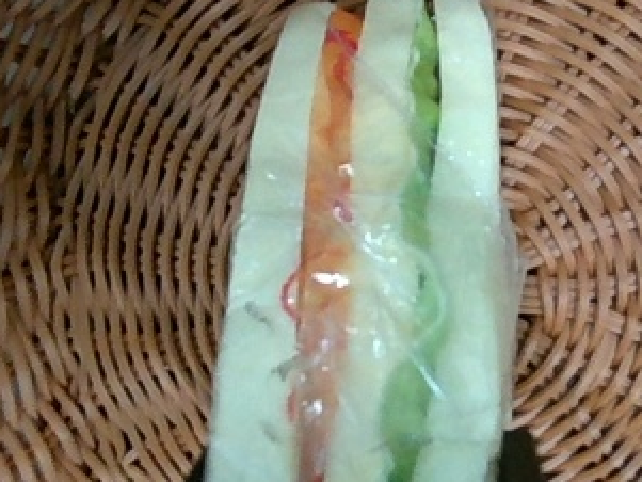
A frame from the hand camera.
Operator: Relative to the camera, is pixel x=1, y=60 nearer than pixel x=289, y=158?
[A] No
[B] Yes
Robot: [A] No
Operator: Determine whether the sandwich at pixel x=370, y=323 is positioned farther from the camera than pixel x=352, y=75.
[A] No
[B] Yes
Robot: [A] No
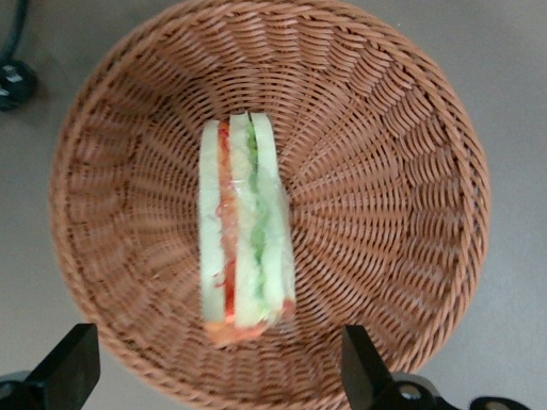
Operator: Relative to the camera, is pixel x=163, y=298 nearer than the sandwich at pixel x=244, y=230?
[A] No
[B] Yes
Robot: [A] No
Operator: Determine whether pixel x=26, y=308 is positioned farther from the camera than the basket at pixel x=390, y=129.
[A] No
[B] Yes
Robot: [B] Yes
